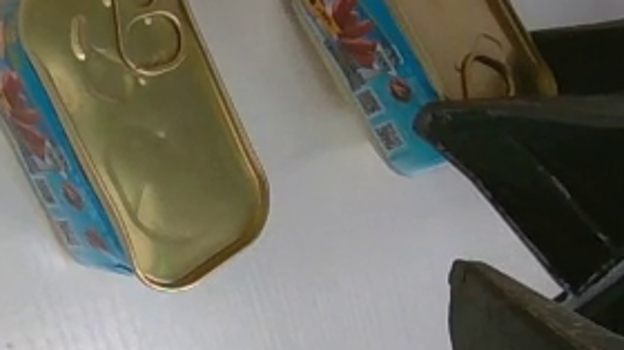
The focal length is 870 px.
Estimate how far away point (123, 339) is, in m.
0.30
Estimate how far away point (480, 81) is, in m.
0.31
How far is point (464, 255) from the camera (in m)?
0.41
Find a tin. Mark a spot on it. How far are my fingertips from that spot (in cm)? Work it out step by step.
Where the fingertips would meet: at (192, 286), depth ~ 14.9 cm
Tin: at (92, 65), depth ~ 24.6 cm
Forward = object depth - fingertip depth = 24.6 - 14.9 = 9.7 cm
Right of the fingertips ~ -3.0 cm
Down from the fingertips ~ -5.0 cm
Straight-line distance = sqrt(forward**2 + right**2 + down**2) = sqrt(9.7**2 + (-3.0)**2 + (-5.0)**2) = 11.3 cm
